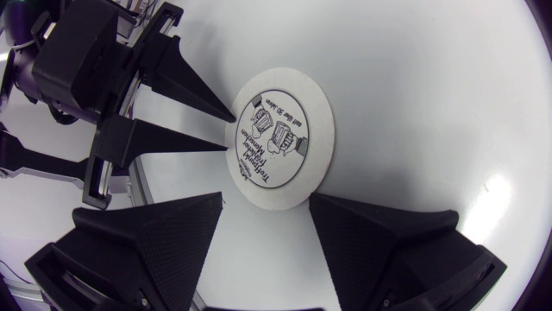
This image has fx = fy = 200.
what depth is the surface at [325, 60] at
No need to be exact. 109 mm
what depth is the surface at [409, 191] at
No need to be exact. 77 mm
what depth is the surface at [363, 49] at
No need to be exact. 92 mm
what depth is the surface at [273, 180] at
No need to be exact. 134 mm
what depth is the surface at [261, 181] at
No need to be exact. 142 mm
what depth is the surface at [272, 163] at
No need to be exact. 135 mm
How far into the scene is the surface at [399, 15], counting from the camera? No need to be exact. 74 mm
